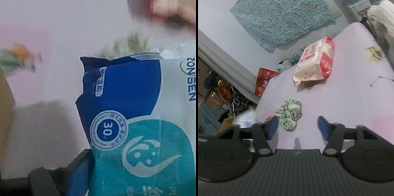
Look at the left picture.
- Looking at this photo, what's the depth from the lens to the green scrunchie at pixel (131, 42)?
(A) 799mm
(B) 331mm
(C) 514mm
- (B)
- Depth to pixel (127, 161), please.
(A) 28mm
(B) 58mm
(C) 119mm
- (C)
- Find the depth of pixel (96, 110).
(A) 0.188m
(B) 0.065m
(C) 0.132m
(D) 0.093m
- (C)
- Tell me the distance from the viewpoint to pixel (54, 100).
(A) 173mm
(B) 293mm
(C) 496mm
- (B)
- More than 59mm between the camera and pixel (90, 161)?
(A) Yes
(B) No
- (A)
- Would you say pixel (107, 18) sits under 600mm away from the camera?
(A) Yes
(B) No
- (A)
